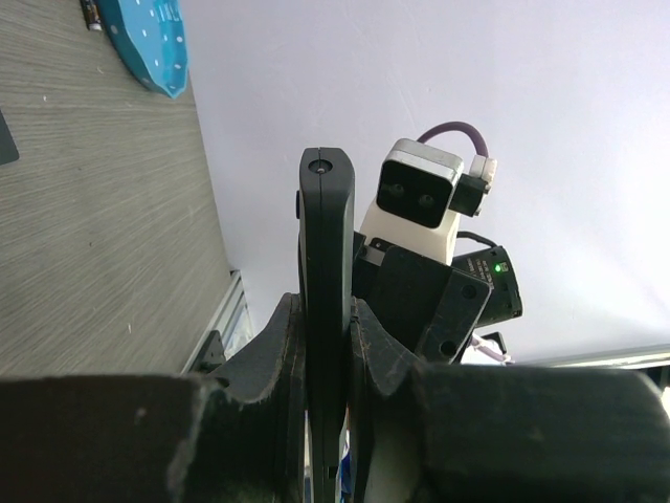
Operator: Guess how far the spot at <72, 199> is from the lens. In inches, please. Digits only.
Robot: 12.0
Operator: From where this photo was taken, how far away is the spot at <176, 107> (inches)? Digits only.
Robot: 21.8
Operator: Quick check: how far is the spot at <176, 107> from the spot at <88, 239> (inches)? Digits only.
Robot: 11.8
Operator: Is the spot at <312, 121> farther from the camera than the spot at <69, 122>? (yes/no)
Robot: yes
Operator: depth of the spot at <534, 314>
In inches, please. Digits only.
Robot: 32.9
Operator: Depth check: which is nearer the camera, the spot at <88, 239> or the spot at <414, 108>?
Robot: spot at <88, 239>
